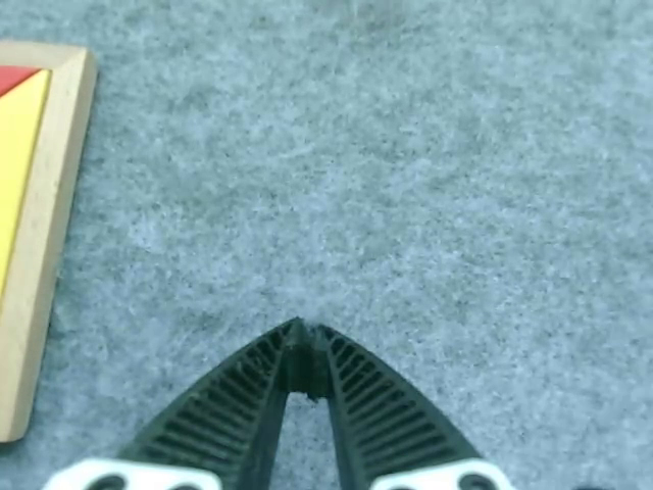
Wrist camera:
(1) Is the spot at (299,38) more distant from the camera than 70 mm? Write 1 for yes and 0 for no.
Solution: 1
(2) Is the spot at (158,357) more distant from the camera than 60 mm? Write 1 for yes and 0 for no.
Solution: 1
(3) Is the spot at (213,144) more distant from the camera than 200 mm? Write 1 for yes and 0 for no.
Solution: 0
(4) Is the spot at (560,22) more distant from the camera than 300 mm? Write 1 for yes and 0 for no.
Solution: 0
